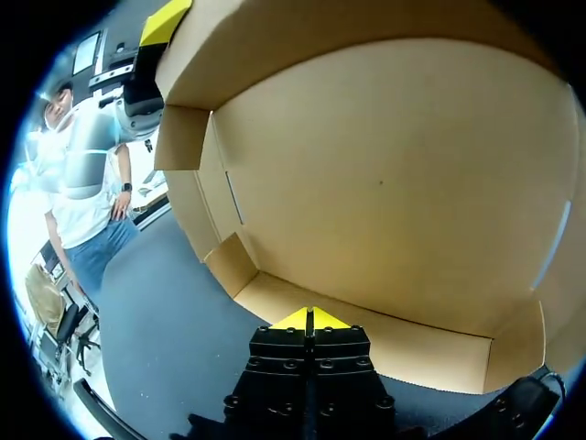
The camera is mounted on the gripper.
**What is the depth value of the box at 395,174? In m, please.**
0.07 metres.

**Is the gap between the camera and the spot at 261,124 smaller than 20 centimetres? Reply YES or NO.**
YES.

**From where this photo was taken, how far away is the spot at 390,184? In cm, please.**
The camera is 8 centimetres from the spot at 390,184.

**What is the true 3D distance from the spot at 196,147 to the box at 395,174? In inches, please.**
Best guess: 5 inches.

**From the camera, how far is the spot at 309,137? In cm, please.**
It's roughly 9 centimetres from the lens.

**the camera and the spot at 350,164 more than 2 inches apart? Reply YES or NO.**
YES.

